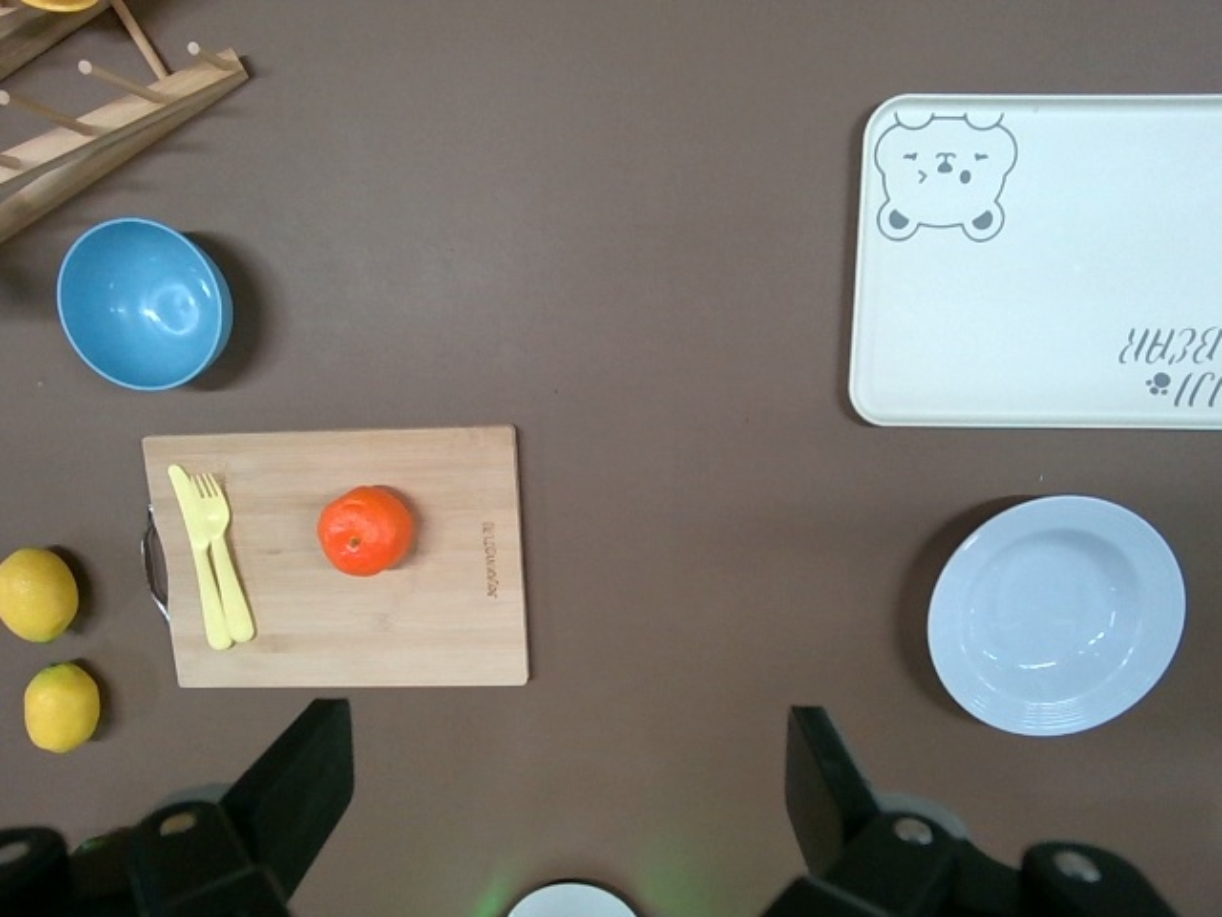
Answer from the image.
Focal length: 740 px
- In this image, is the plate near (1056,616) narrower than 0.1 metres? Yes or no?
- no
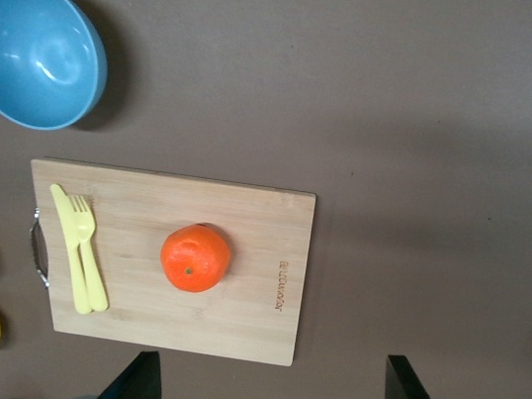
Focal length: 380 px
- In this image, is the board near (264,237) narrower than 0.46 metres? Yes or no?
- yes
